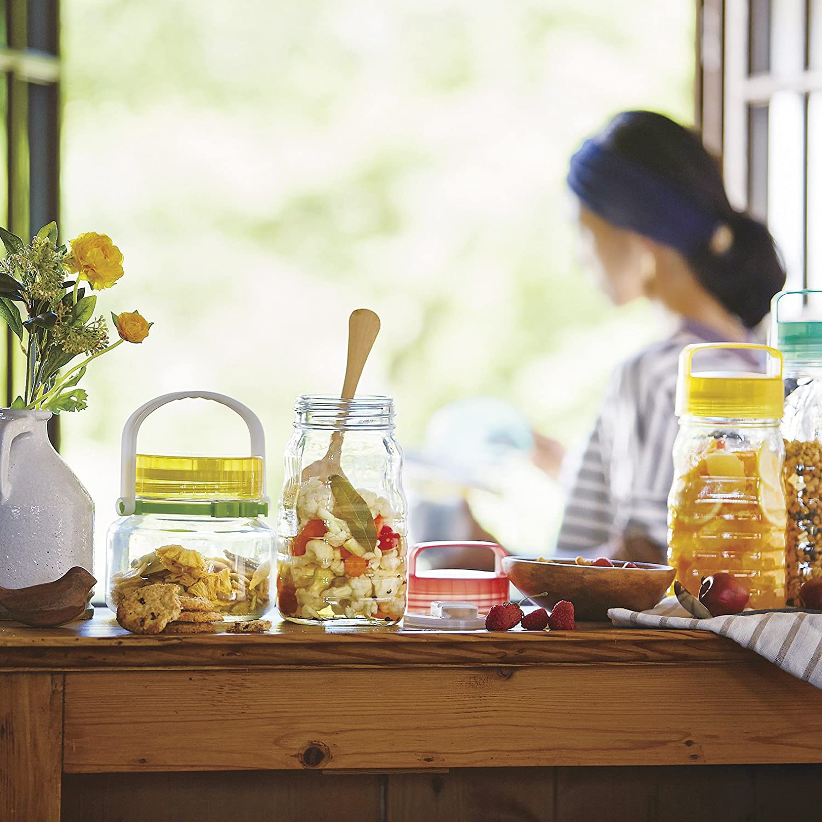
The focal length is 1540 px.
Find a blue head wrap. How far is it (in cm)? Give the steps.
Location: (637, 199)
Endpoints: (571, 159), (709, 240)
Size in pixels = sqrt((709 - 571)^2 + (240 - 159)^2) = 160 px
Real size ≈ 17.6 cm
Distance = focal length * real size / size in pixels = 1540 * 17.6 / 160 = 169.4 cm
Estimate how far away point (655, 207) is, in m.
1.698
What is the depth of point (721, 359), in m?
1.714
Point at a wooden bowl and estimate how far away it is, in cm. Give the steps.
Location: (589, 584)
Endpoints: (509, 578), (667, 589)
Size in pixels = sqrt((667 - 509)^2 + (589 - 578)^2) = 158 px
Real size ≈ 14.7 cm
Distance = focal length * real size / size in pixels = 1540 * 14.7 / 158 = 143.3 cm
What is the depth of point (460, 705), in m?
1.353
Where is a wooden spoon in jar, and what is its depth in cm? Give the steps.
Location: (353, 372)
Endpoints: (322, 481), (368, 310)
Size in pixels = sqrt((368 - 322)^2 + (481 - 310)^2) = 177 px
Real size ≈ 16.5 cm
Distance = focal length * real size / size in pixels = 1540 * 16.5 / 177 = 143.6 cm
